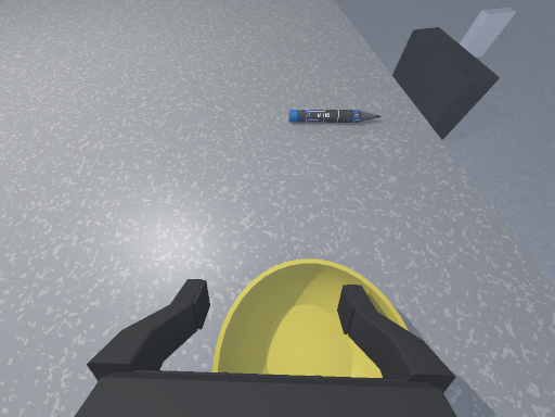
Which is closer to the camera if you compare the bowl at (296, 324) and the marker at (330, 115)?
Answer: The bowl is closest.
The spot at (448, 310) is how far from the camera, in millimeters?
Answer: The spot at (448, 310) sits about 154 millimeters away.
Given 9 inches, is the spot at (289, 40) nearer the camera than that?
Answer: No
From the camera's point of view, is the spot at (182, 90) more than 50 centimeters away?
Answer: No
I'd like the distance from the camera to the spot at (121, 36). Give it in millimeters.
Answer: It's 375 millimeters away.
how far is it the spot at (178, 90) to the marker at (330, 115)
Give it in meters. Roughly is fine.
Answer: I'd say 0.22 meters.
